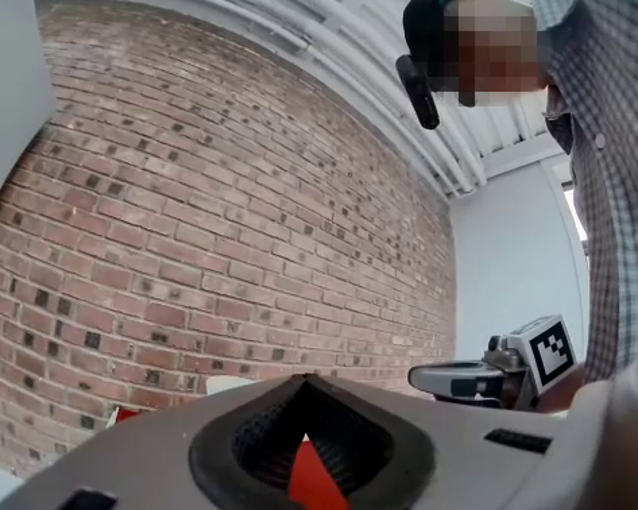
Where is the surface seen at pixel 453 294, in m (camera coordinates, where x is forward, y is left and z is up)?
(1.640, -1.205, -0.327)

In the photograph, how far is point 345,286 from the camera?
33.27 inches

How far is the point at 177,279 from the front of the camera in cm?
47.5

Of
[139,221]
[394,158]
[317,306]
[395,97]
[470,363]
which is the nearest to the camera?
[470,363]

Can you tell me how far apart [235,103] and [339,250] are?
2.493 feet

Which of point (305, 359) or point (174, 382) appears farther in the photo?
point (305, 359)

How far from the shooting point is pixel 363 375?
0.806m

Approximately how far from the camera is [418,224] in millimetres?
1417

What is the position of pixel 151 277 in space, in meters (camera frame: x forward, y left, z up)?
(0.434, 0.439, -0.049)

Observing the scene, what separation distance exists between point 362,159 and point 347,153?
0.393 ft

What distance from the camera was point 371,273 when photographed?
968mm

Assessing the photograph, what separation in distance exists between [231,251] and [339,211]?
0.522 m

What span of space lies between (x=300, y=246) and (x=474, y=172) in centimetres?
176.1

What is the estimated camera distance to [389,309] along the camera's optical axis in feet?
3.278

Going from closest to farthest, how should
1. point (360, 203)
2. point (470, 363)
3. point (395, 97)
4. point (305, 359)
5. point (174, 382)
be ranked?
point (470, 363) → point (174, 382) → point (305, 359) → point (360, 203) → point (395, 97)

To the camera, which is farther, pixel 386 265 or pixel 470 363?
pixel 386 265

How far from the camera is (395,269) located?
1.108 m

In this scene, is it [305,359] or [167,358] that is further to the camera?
[305,359]

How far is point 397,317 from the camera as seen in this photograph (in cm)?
103.4

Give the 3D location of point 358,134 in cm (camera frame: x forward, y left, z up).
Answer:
(120.1, -25.1, 75.8)

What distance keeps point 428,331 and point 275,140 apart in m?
1.398

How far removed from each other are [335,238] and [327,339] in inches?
16.34

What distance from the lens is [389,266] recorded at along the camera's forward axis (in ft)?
3.516
